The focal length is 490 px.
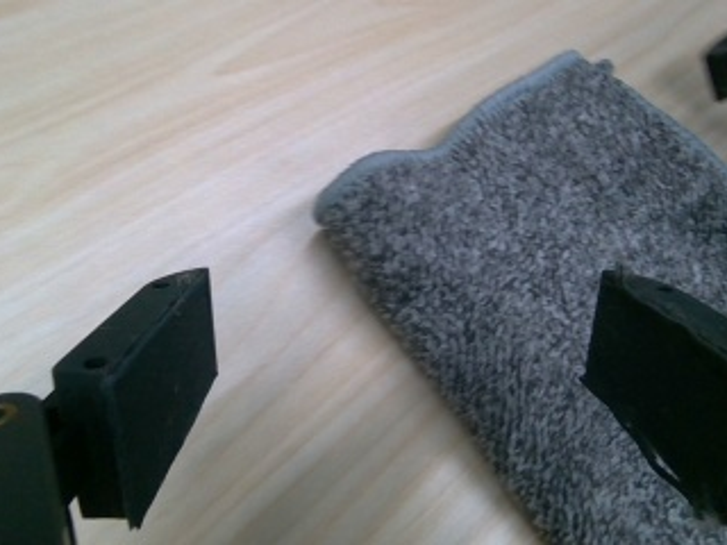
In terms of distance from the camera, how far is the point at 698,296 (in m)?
0.141

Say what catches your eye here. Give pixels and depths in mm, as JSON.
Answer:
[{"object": "grey towel", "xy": [560, 296], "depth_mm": 129}]

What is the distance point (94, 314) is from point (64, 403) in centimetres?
6.7

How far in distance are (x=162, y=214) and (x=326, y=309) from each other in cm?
5.3

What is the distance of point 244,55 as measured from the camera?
6.57 inches

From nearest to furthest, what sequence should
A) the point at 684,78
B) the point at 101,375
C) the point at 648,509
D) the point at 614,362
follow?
the point at 101,375
the point at 614,362
the point at 648,509
the point at 684,78

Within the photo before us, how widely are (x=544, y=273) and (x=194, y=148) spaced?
10.8cm

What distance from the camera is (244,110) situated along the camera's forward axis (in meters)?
0.157

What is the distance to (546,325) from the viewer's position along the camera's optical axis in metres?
0.121

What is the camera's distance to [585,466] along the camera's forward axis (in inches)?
4.63

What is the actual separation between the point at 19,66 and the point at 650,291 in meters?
0.180

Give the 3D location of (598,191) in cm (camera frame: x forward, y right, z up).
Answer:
(15.5, 7.4, 2.5)

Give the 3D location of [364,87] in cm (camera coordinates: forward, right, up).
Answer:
(17.1, 0.0, 6.5)

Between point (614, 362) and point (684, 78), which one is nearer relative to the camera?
point (614, 362)

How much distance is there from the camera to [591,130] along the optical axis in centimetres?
16.3

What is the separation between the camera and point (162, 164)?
143 millimetres

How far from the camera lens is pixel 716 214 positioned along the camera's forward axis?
0.155 meters

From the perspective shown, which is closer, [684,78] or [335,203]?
[335,203]
